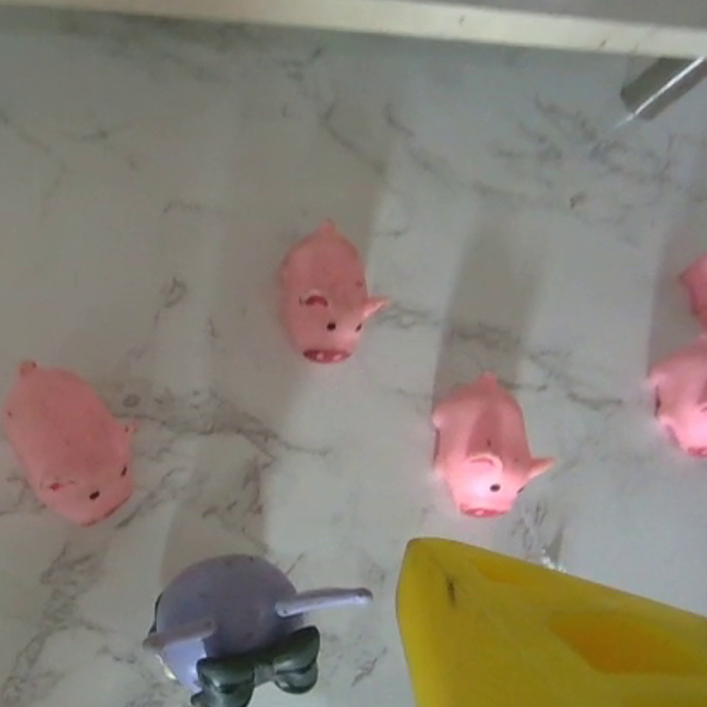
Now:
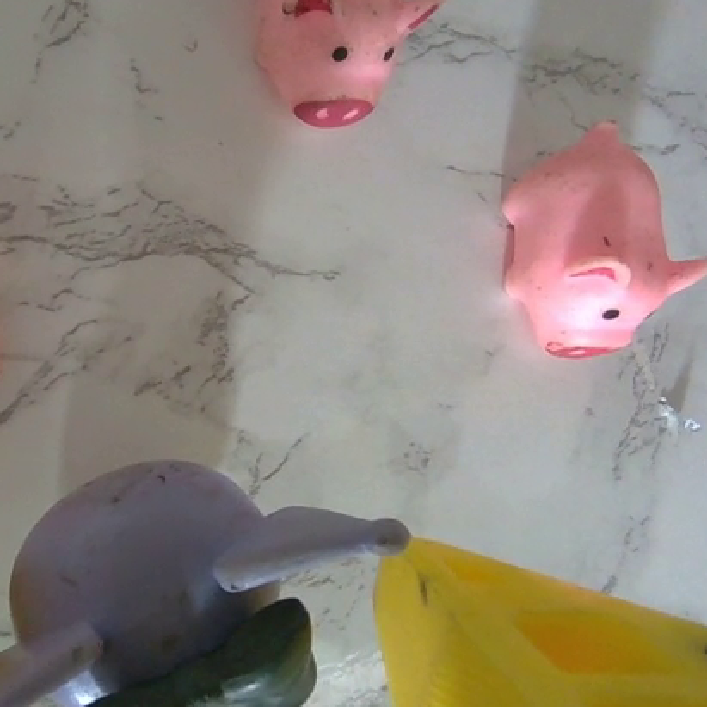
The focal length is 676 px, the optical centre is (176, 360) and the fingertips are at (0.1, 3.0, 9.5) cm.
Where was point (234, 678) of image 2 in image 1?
[280, 656]
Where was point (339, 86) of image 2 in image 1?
[330, 343]
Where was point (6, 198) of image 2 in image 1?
[134, 392]
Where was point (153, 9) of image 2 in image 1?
[223, 289]
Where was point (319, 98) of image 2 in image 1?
[318, 348]
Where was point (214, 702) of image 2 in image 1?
[268, 668]
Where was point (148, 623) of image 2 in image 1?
[239, 624]
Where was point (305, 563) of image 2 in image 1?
[322, 603]
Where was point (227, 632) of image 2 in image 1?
[277, 638]
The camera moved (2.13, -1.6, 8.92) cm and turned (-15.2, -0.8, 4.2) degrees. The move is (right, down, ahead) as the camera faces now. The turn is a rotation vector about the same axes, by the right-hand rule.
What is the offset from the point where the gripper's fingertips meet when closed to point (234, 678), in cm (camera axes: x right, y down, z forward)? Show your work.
In image 1: (280, 656)
Lens distortion: small
Without the rotation = (280, 656) rotated by (15.2, 0.8, -4.2) degrees = (295, 453)
Shift in y = 453 − 678 = -225 px
Pixels from centre = 453 − 360 = 93 px
Depth = (focal length × move down − pixels from centre × move ahead) / shift = (676 × (-1.6) − 93 × 8.92) / (-225) = (-1081.6 − 829.56) / (-225) = -1911.16 / (-225) = 8.5 cm
Right of the camera = (x − centre x) × depth / focal length = (234 − 176) × 8.5 / 676 = 0.7 cm
Down from the camera = (y − centre y) × depth / focal length = (678 − 360) × 8.5 / 676 = 4.0 cm
From the fingertips = (right, down, depth) − fingertips = (0.7, 4.0, 8.5) − (0.1, 3.0, 9.5) = (0.6, 1.0, -1.0) cm
Between the fingers? yes
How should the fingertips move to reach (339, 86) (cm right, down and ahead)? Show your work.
In image 1: (330, 343)
Lens distortion: small
Without the rotation = (330, 343) rotated by (15.2, 0.8, -4.2) degrees = (339, 145)
Shift in y = 145 − 86 = 59 px
Pixels from centre = 145 − 360 = -215 px
Depth = (focal length × move down − pixels from centre × move ahead) / shift = (676 × (-1.6) − (-215) × 8.92) / 59 = (-1081.6 − (-1917.8)) / 59 = 836.2 / 59 = 14.2 cm
Right of the camera = (x − centre x) × depth / focal length = (339 − 176) × 14.2 / 676 = 3.4 cm
Down from the camera = (y − centre y) × depth / focal length = (86 − 360) × 14.2 / 676 = -5.8 cm
From the fingertips = (right, down, depth) − fingertips = (3.4, -5.8, 14.2) − (0.1, 3.0, 9.5) = (3.3, -8.8, 4.7) cm
Between the fingers? no
